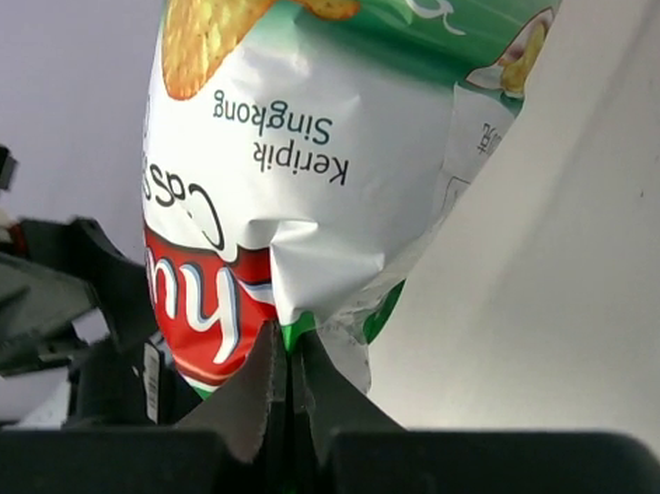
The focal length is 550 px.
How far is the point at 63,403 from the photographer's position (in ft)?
1.462

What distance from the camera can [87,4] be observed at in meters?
0.608

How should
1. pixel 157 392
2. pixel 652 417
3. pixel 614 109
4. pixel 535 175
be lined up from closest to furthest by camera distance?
pixel 652 417 < pixel 614 109 < pixel 535 175 < pixel 157 392

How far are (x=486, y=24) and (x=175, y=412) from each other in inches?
15.93

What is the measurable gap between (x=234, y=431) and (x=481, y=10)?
0.095 metres

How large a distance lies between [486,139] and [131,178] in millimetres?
643

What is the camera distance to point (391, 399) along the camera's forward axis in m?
0.336

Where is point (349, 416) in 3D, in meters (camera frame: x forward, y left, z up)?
(0.084, -0.003, -0.026)

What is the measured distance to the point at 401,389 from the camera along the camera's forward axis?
33.2 centimetres

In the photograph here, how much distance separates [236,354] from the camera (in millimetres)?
143

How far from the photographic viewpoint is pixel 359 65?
11.3cm

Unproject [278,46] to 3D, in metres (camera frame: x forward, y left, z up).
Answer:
(0.112, 0.011, 0.041)

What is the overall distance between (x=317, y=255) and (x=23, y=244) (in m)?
0.273

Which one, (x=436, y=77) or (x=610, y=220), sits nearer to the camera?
(x=436, y=77)

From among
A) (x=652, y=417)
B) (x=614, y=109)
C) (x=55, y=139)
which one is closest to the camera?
(x=652, y=417)

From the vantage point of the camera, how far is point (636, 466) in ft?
0.111

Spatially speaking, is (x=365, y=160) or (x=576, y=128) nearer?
(x=365, y=160)

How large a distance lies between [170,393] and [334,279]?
1.186 ft

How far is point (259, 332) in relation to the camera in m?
0.133

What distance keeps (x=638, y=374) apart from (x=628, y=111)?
0.390 ft

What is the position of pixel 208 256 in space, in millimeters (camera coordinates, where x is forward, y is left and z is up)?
(136, 31, -3)

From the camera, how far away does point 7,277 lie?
9.84 inches
